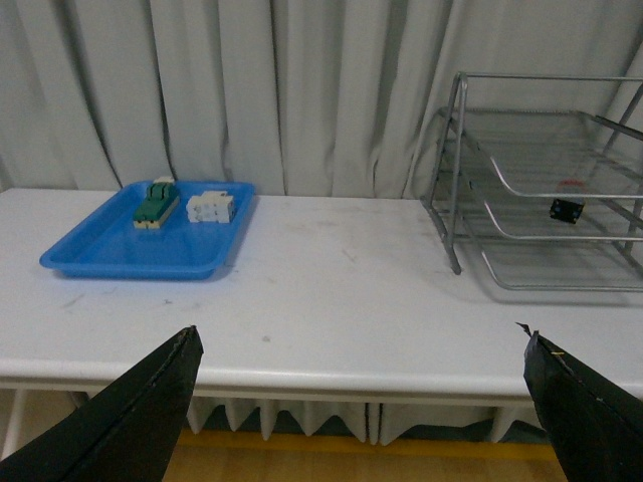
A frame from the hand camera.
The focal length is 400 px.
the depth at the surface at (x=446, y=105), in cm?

Approximately 67.2 cm

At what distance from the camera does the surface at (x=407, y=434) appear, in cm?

Approximately 120.5 cm

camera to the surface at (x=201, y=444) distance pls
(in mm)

Approximately 1169 mm

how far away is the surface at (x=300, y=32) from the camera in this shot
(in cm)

Approximately 61.8 cm

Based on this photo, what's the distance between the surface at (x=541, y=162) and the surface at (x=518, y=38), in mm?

Approximately 203 mm

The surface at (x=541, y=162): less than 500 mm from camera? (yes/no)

No

